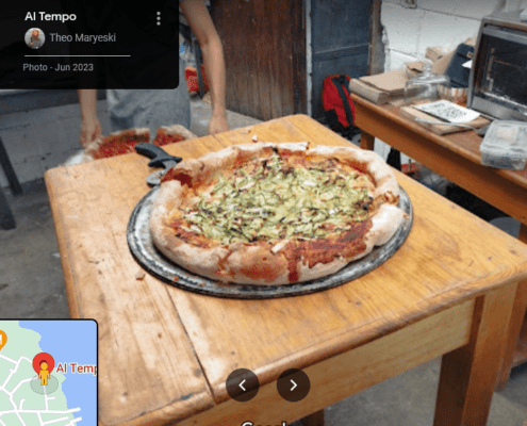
Input: Does the red bag located at (x=338, y=102) lie farther from the camera than the surface at (x=103, y=174)?
Output: Yes
Input: Does the surface at (x=170, y=91) lie farther from the camera than the pizza located at (x=274, y=211)?
Output: Yes
Input: Tell me how far it is between the red bag located at (x=338, y=102) and the pizza located at (x=274, y=211). (Unit: centimetres) Roughly is fine.
Output: 167
Input: What distance is the round metal pizza pan from the camera at (centimetres)? Roughly is fine.
Output: 95
Input: Compute the depth of the surface at (x=357, y=360) in camera coordinates. (Unit: centimetres) Roughly is fine.
Output: 94
